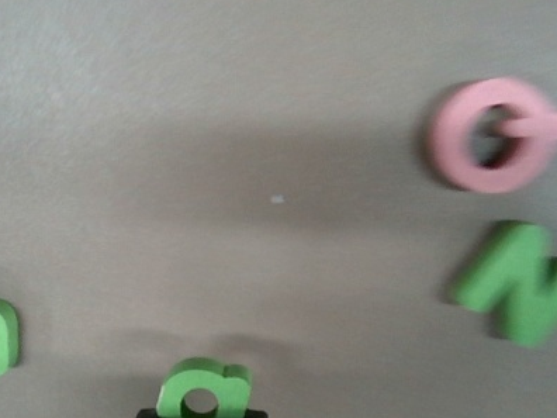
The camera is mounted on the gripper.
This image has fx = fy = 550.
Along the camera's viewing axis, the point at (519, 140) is 16.8 cm out.
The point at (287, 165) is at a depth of 16.9 cm.
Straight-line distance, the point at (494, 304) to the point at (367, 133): 7.0 cm.
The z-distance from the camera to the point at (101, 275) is 17.0 cm.
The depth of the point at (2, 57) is 15.8 cm.
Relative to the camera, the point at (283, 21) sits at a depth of 16.2 cm.
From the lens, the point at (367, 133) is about 16.9 cm away.
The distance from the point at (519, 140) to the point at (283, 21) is 7.7 cm.
